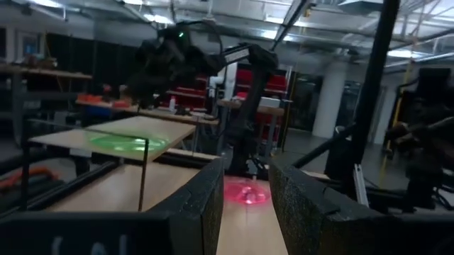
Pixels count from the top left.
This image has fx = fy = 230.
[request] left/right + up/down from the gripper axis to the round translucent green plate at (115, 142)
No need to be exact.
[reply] Left 21cm, then down 10cm
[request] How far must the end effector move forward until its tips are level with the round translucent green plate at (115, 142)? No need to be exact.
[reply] Approx. 27cm
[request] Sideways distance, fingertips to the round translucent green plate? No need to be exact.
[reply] Left 21cm
